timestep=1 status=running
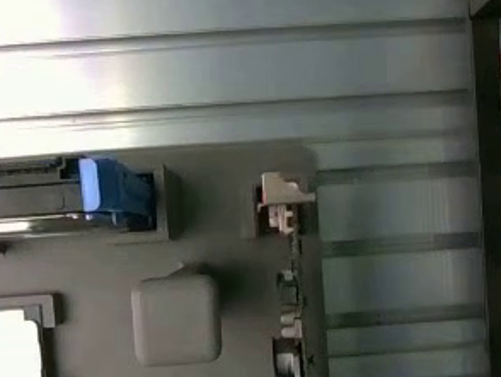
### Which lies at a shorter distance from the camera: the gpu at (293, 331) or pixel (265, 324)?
The gpu at (293, 331) sits closer.

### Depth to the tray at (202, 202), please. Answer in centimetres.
Roughly 36.6 cm.

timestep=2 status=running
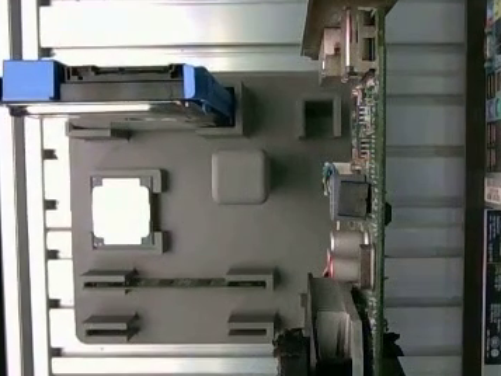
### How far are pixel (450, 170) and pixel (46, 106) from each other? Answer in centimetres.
approx 28.8 cm

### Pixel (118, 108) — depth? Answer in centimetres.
29.1 cm.

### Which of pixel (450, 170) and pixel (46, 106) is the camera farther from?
Pixel (450, 170) is the farther one.

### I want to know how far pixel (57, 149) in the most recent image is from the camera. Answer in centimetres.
45.7 cm or so.

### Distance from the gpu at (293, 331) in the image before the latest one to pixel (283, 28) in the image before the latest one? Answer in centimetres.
About 17.2 cm.

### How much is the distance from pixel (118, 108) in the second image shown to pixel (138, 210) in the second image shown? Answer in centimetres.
My estimate is 14.7 cm.

